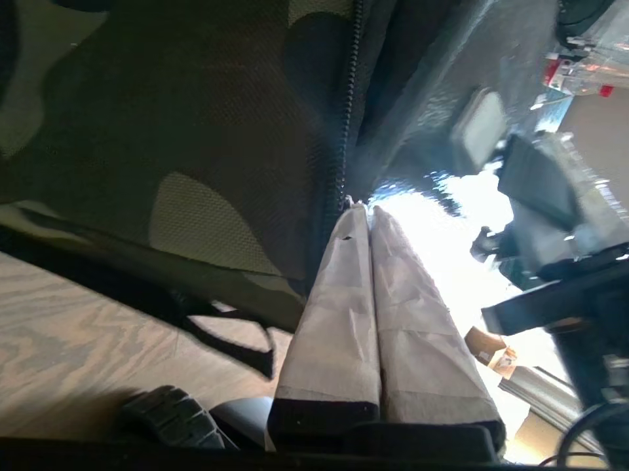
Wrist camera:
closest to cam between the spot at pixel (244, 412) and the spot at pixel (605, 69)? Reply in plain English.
Of the spot at pixel (244, 412) and the spot at pixel (605, 69), the lower depth value goes to the spot at pixel (244, 412).
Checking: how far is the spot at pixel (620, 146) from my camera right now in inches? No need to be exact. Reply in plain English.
Judging by eye, the spot at pixel (620, 146) is 37 in from the camera.
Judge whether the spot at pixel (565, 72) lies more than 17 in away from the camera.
Yes
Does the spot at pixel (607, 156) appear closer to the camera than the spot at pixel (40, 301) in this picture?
No
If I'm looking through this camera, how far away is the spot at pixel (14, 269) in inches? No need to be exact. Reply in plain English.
From the lens, the spot at pixel (14, 269) is about 13 in away.
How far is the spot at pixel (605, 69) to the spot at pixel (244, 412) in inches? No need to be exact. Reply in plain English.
The direct distance between the spot at pixel (605, 69) and the spot at pixel (244, 412) works out to 36 in.
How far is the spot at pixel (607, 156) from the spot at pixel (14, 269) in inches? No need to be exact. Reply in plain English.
Going straight from the spot at pixel (607, 156) to the spot at pixel (14, 269) covers 45 in.
